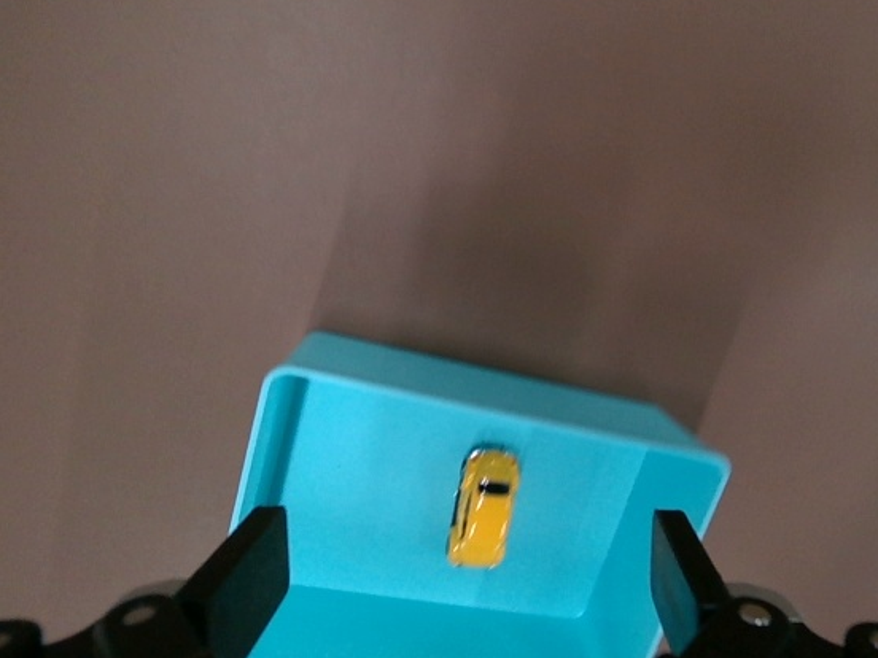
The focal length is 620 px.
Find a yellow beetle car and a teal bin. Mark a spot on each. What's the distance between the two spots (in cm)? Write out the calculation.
Yellow beetle car: pixel (482, 504), depth ≈ 47.2 cm
Teal bin: pixel (476, 382), depth ≈ 43.2 cm
Difference across the image ≈ 10.0 cm
Depth difference = 47.2 - 43.2 = 4.0 cm
Total distance = √(difference across the image² + depth difference²) = √(10.0² + 4.0²) = 10.8 cm
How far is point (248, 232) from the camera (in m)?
0.417
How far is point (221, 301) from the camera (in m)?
0.427
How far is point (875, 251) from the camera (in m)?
0.508
